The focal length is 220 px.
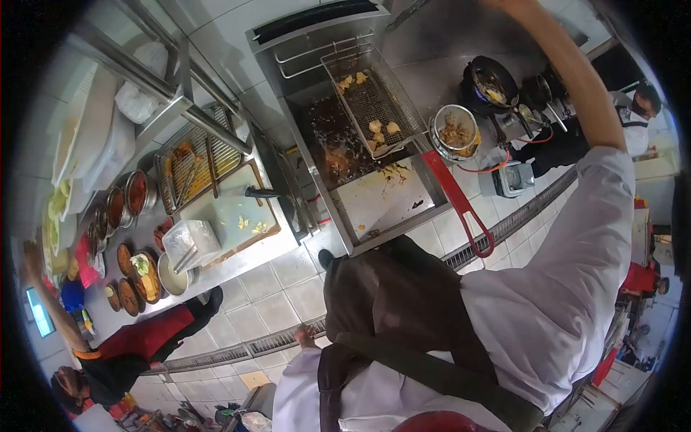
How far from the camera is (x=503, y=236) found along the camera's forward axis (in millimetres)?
1638

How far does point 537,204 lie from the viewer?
1647mm

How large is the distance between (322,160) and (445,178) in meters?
0.52

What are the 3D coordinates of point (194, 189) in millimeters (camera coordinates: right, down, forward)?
(-577, -129, 667)

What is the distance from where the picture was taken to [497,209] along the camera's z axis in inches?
62.69

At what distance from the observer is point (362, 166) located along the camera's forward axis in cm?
79.4

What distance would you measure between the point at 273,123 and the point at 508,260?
2104 millimetres

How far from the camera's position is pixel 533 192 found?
1.60m

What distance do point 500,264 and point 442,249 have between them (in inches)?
27.20

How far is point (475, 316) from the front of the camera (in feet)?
0.62

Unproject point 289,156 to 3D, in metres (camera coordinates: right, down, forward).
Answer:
(-0.417, -0.461, 1.419)

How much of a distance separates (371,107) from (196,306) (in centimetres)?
197.4

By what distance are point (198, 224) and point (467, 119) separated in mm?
1119

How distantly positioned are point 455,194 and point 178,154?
92.3 centimetres

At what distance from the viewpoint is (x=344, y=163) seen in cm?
80.1

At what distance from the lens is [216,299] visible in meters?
1.54

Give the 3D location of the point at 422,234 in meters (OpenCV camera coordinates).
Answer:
(0.515, 0.070, 1.540)

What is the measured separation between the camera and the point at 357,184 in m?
0.77
